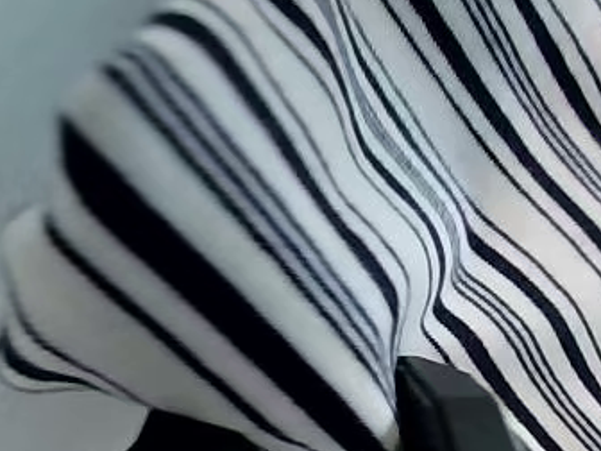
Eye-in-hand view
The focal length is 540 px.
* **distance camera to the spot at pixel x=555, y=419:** 114 millimetres.
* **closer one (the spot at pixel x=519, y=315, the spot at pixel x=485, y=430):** The spot at pixel x=485, y=430.
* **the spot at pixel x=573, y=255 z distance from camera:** 114 millimetres.
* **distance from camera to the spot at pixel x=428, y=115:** 103 millimetres.
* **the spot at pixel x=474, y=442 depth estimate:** 58 millimetres.
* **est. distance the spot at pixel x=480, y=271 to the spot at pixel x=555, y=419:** 40 millimetres.
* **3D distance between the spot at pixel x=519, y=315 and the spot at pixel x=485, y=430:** 56 millimetres.
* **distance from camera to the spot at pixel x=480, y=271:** 109 millimetres.
